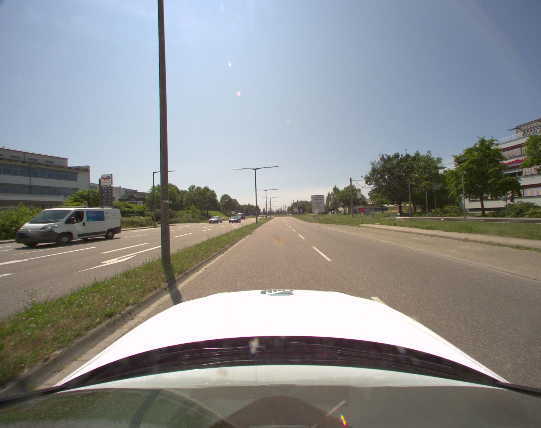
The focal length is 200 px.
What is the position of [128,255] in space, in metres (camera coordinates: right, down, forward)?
(-5.78, 1.66, 8.00)

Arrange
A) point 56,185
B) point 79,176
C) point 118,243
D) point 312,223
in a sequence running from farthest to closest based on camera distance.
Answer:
point 79,176 → point 56,185 → point 312,223 → point 118,243

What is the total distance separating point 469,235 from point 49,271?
17.0m

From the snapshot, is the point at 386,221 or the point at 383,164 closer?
the point at 386,221

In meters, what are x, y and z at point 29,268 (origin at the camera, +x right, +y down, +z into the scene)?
(-7.65, 1.70, 6.32)

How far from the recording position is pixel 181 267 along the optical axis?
525 centimetres

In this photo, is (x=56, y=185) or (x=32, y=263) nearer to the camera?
(x=32, y=263)

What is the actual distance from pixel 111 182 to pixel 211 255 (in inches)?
1043

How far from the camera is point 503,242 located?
8.02 metres

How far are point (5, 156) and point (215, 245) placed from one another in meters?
68.3

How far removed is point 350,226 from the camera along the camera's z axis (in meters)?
22.9

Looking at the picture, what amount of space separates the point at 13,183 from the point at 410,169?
80.7 m

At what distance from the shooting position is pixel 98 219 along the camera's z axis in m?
13.4

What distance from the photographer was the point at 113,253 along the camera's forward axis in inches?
333

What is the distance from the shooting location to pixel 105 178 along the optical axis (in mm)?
25531

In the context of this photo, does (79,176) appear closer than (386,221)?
No

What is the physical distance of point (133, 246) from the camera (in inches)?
412

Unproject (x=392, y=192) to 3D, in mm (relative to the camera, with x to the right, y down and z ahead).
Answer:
(25225, -4166, 43139)

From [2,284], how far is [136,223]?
95.4 feet

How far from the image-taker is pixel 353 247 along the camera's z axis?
9318 mm

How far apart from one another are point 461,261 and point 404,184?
42.1 metres

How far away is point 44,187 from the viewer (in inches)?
1797

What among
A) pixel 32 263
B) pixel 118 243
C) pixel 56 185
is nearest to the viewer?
pixel 32 263
